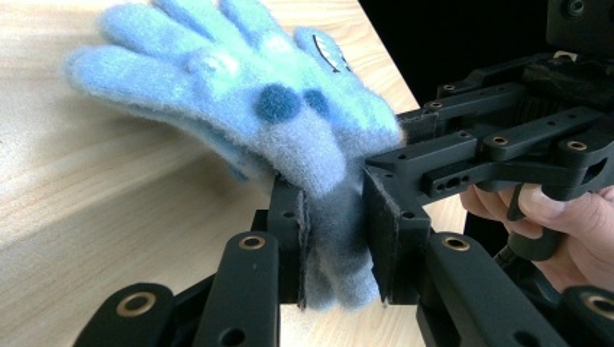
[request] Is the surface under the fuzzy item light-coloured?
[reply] Yes, it's light-coloured.
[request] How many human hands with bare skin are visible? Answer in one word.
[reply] One
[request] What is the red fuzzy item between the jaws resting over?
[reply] The fuzzy item is blue, not red; it's over a wooden surface.
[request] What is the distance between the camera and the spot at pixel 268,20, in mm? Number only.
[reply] 103
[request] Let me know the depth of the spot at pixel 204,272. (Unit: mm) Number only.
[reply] 129
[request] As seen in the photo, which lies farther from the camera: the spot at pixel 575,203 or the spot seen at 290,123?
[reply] spot at pixel 575,203
